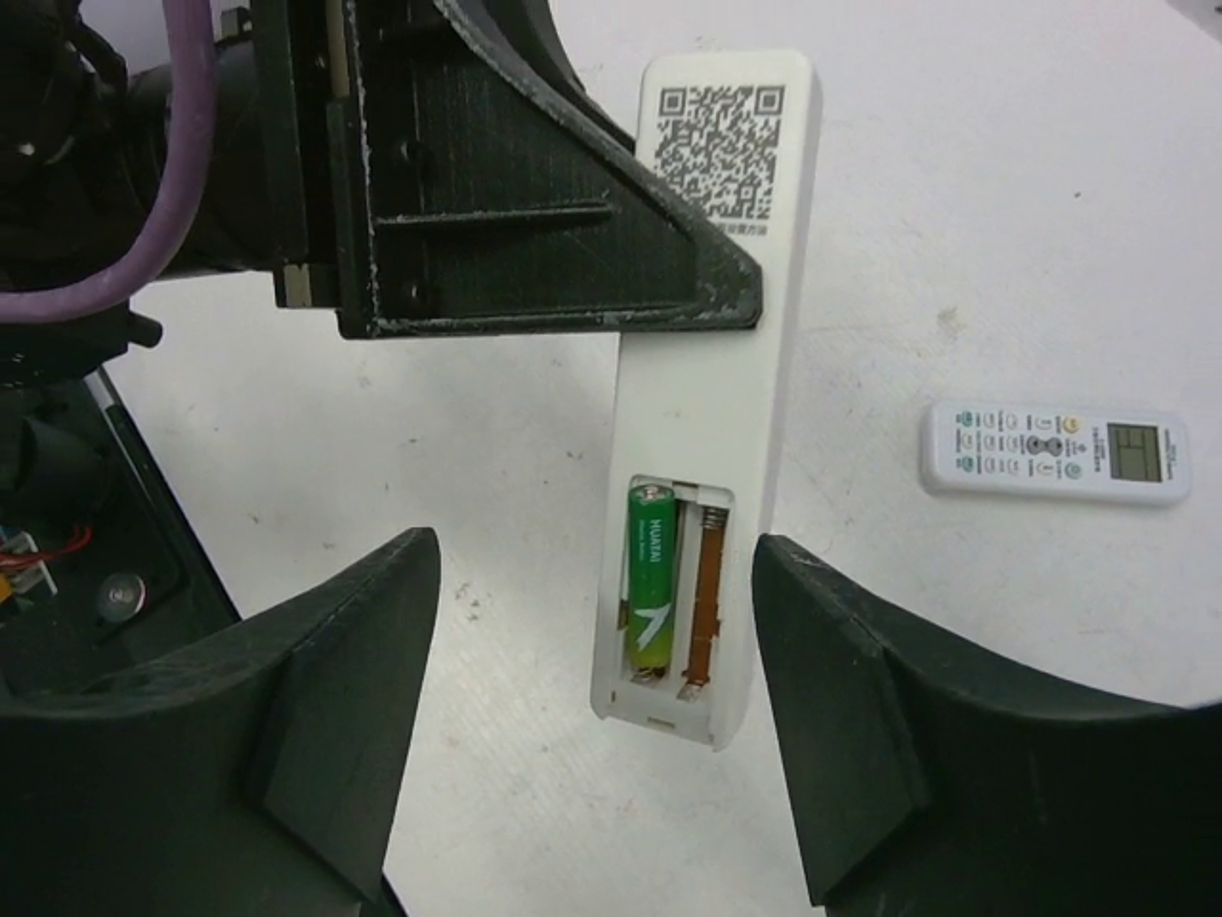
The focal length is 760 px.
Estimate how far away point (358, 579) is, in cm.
11.5
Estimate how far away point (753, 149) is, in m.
0.145
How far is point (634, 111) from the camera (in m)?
0.501
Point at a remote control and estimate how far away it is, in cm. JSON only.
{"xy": [709, 365], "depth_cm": 15.4}
